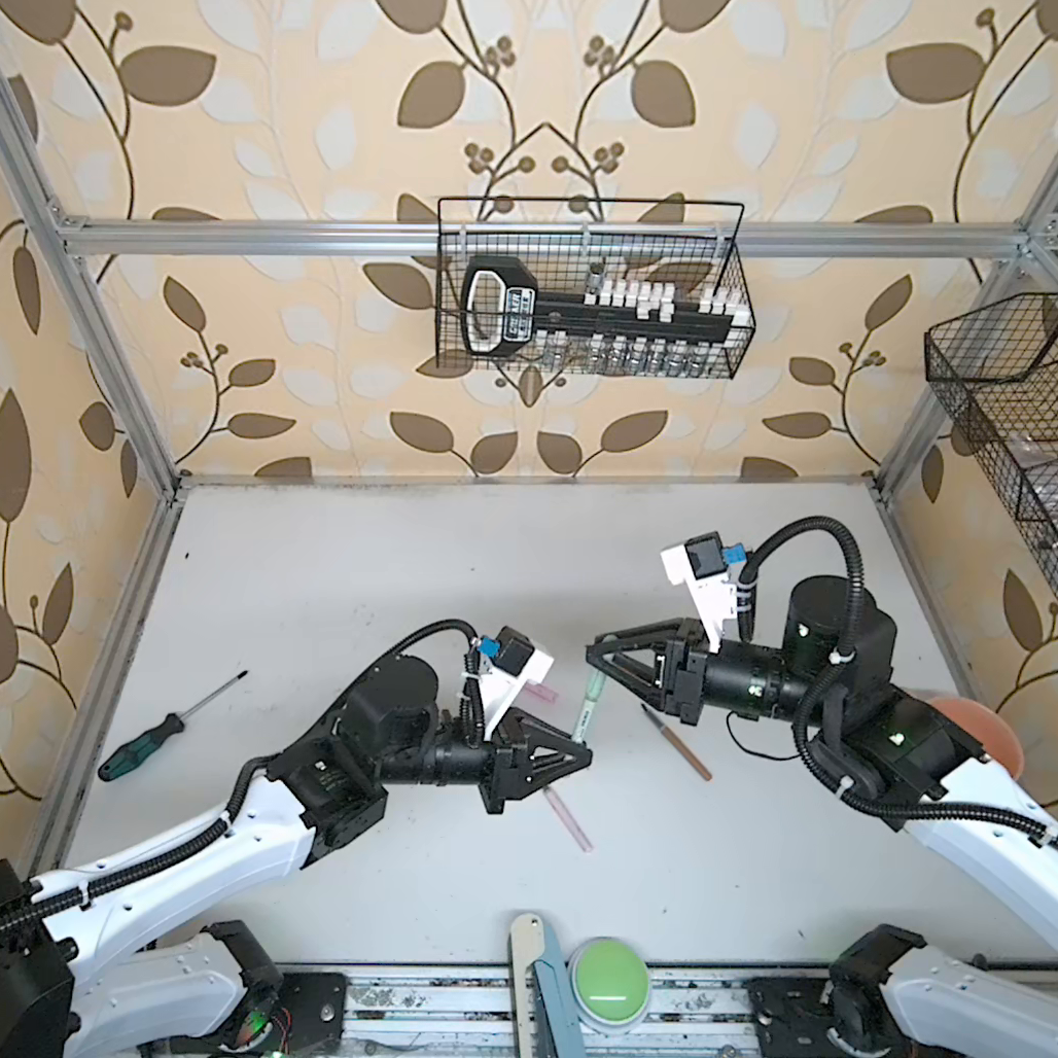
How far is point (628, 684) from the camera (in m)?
0.636
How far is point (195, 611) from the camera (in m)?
1.078
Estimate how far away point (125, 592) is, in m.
1.152
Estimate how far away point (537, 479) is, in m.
1.255
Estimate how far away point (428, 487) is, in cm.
122.4
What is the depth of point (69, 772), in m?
0.976
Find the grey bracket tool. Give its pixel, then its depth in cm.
(537, 966), 75.1 cm
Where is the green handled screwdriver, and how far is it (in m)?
(149, 743), 0.920 m
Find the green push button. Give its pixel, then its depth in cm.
(610, 979), 75.0 cm
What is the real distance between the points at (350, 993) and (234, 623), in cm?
50.6
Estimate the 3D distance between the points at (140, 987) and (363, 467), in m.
0.843
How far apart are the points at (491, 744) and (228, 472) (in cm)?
81.5
